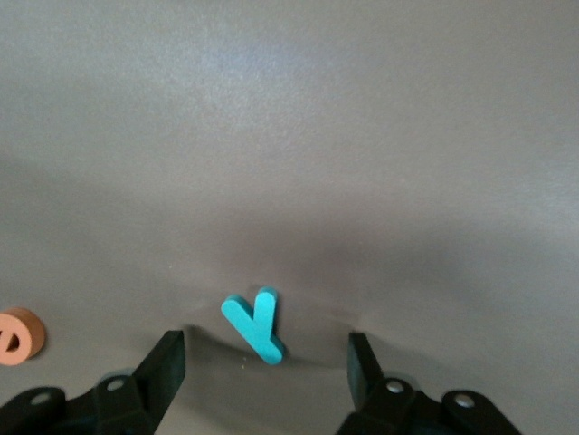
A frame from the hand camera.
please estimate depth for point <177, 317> Maybe 15.8 cm.
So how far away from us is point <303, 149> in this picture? It's roughly 14.3 cm from the lens.
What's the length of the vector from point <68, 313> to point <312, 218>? Roughly 12.3 cm in a straight line.
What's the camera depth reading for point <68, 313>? The camera is 16.2 cm from point <68, 313>.
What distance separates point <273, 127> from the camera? 14.3 cm from the camera.
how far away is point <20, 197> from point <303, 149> About 12.9 cm, straight-line.
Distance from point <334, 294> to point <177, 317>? Estimated: 7.1 cm.
